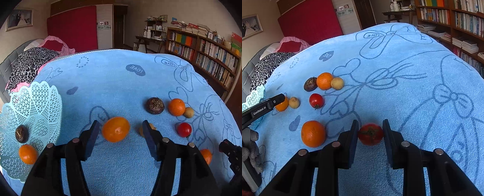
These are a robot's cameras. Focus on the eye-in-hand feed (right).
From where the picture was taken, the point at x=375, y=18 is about 4331 mm away.
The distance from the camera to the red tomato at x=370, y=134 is 109 mm.
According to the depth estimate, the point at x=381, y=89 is 187 mm from the camera.
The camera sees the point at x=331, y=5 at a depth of 2362 mm.
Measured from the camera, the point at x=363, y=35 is 412 mm away.
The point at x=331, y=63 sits 314 mm from the camera.
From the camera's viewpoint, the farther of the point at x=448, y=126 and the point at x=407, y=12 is the point at x=407, y=12.
